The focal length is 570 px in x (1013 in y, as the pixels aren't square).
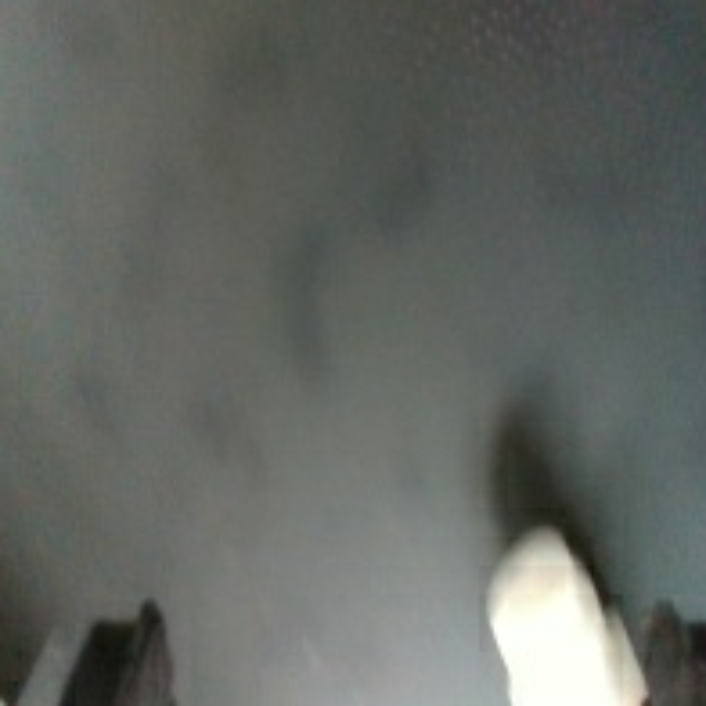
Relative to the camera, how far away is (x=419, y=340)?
139 mm

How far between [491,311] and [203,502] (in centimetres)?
7.9

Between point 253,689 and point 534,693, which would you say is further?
point 253,689

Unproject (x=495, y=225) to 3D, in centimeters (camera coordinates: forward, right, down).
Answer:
(13.3, 3.4, -1.7)

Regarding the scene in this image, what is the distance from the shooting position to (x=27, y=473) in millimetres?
152

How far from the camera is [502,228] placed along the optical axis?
0.438 ft

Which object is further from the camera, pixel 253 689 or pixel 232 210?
pixel 253 689

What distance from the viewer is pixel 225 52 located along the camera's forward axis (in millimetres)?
131

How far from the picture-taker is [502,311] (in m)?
0.137

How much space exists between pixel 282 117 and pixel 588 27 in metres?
0.070

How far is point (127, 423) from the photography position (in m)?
0.148

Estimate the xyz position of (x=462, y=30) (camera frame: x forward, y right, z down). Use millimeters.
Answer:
(127, 25, -41)

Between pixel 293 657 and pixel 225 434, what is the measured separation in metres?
0.040

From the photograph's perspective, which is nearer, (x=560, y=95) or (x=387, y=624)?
(x=560, y=95)

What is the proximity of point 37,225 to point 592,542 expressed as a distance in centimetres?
14.5

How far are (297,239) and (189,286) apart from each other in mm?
28

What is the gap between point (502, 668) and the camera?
15.2 cm

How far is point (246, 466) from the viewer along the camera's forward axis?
14.8 cm

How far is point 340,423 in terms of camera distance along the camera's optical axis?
0.144 meters

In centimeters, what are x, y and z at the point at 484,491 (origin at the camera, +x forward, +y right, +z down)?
(14.5, 3.4, 2.0)
